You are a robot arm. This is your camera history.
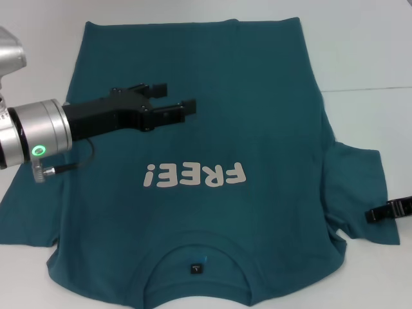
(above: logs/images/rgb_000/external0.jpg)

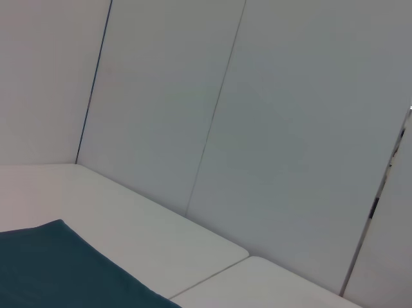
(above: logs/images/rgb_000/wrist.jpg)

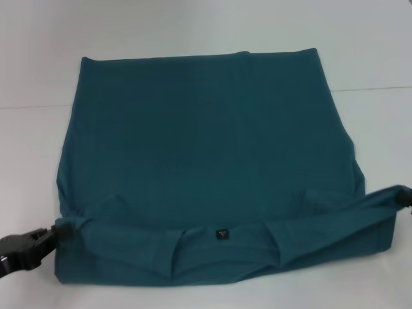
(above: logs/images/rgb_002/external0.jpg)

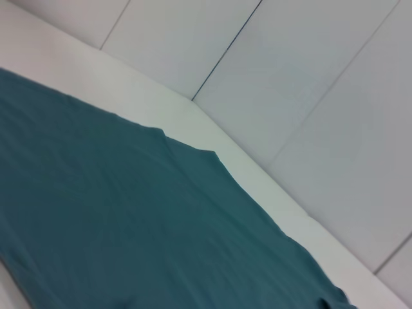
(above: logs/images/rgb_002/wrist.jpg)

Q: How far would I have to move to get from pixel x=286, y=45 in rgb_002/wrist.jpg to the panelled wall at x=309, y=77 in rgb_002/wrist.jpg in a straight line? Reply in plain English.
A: Measured point to point, pixel x=286, y=45 in rgb_002/wrist.jpg and the panelled wall at x=309, y=77 in rgb_002/wrist.jpg are 5.4 inches apart.
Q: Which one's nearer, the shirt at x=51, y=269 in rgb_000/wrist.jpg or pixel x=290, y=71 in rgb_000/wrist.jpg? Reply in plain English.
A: When the shirt at x=51, y=269 in rgb_000/wrist.jpg and pixel x=290, y=71 in rgb_000/wrist.jpg are compared by distance to the camera, the closer is the shirt at x=51, y=269 in rgb_000/wrist.jpg.
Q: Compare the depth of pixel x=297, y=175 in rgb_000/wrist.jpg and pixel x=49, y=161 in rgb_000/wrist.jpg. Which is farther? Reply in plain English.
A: Between pixel x=297, y=175 in rgb_000/wrist.jpg and pixel x=49, y=161 in rgb_000/wrist.jpg, the object deeper in the scene is pixel x=49, y=161 in rgb_000/wrist.jpg.
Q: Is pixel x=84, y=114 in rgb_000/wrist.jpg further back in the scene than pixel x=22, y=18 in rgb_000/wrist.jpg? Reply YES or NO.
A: YES
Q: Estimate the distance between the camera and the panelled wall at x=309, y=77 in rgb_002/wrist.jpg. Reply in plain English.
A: Relative to the camera, the panelled wall at x=309, y=77 in rgb_002/wrist.jpg sits at a depth of 42.9 inches.
